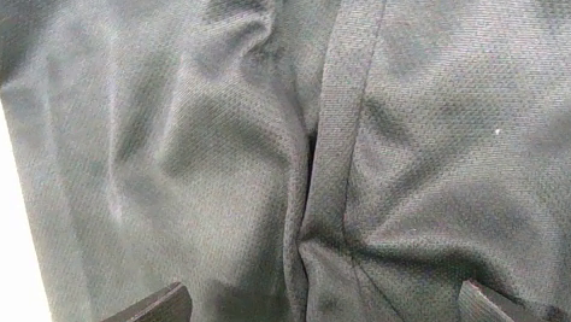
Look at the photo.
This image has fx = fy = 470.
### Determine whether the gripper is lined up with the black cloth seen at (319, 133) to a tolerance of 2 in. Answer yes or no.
Yes.

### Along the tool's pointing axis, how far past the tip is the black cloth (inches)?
1.3 in.

